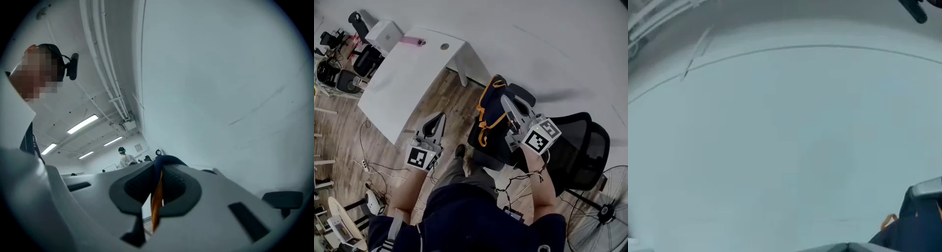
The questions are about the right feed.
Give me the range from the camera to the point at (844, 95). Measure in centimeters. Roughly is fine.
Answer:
79 centimeters
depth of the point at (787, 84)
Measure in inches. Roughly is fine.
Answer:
36 inches
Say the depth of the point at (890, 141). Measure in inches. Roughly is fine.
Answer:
24 inches
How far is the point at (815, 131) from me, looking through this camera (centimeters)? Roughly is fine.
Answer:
73 centimeters
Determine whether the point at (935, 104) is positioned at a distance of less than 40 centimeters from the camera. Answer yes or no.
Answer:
no
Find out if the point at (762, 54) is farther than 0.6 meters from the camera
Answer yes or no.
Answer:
yes
